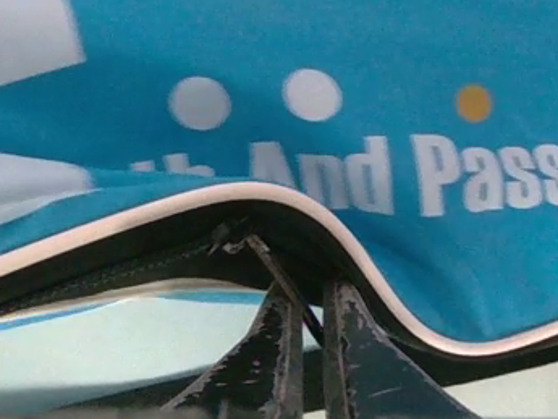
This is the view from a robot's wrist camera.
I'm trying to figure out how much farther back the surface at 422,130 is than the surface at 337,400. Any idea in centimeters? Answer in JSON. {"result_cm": 10.0}
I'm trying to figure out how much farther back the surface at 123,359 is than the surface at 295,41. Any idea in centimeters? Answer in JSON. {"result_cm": 2.8}
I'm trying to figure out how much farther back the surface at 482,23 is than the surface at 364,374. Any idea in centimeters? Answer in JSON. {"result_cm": 10.4}
